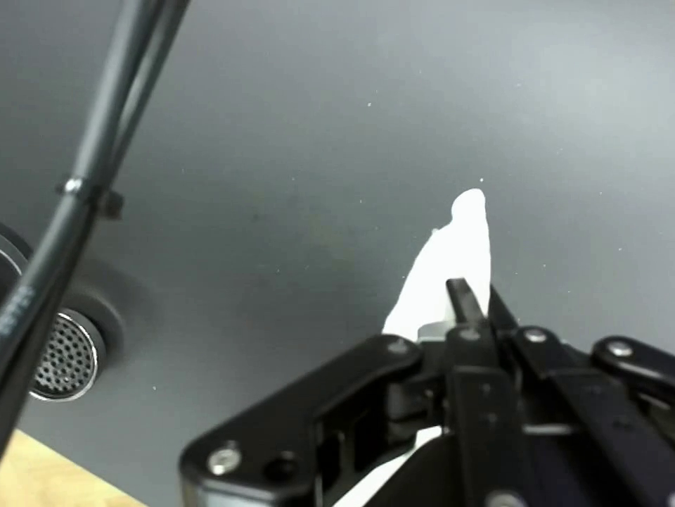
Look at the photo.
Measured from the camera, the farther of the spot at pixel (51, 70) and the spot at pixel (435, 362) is the spot at pixel (51, 70).
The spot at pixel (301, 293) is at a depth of 49.8 cm.
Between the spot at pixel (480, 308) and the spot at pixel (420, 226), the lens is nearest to the spot at pixel (480, 308).
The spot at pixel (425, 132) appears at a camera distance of 45.4 cm.
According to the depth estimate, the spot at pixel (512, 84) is 43.8 cm from the camera.
